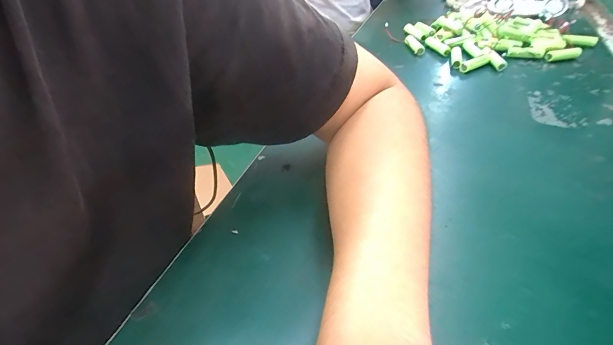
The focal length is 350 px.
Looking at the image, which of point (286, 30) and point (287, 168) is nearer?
point (286, 30)

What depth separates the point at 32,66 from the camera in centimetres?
16.2

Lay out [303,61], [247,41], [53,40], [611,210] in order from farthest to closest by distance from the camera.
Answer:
[611,210]
[303,61]
[247,41]
[53,40]

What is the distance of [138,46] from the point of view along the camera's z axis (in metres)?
0.189

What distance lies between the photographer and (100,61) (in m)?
0.187

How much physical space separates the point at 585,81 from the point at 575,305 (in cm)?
38.1

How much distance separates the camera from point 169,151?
0.233 m

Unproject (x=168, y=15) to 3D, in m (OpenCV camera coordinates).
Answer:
(-0.074, -0.084, 0.185)

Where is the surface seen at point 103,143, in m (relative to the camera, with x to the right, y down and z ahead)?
(-0.122, -0.017, 0.208)

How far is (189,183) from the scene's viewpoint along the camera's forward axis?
259 millimetres

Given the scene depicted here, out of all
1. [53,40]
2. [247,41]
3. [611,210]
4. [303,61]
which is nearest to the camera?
[53,40]

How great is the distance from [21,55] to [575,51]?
2.179ft

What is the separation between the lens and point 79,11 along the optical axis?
17.1 centimetres

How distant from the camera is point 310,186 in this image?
326 mm

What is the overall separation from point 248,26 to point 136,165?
0.378ft

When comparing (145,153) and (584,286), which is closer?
(145,153)

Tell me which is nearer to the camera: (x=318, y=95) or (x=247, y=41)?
(x=247, y=41)

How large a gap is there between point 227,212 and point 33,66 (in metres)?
0.173

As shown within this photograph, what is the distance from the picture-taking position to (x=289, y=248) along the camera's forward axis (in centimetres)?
27.5

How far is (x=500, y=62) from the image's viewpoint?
1.612 ft

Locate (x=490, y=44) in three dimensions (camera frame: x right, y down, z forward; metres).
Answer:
(0.284, -0.198, 0.533)

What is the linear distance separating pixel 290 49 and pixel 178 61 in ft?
0.248

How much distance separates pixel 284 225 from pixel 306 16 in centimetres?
16.4
